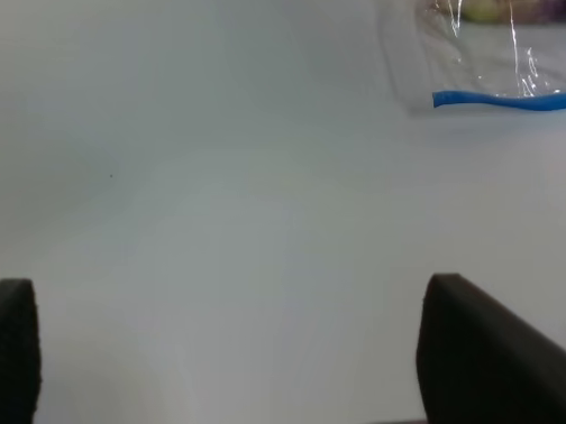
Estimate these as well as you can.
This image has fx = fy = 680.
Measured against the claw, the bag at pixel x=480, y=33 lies right.
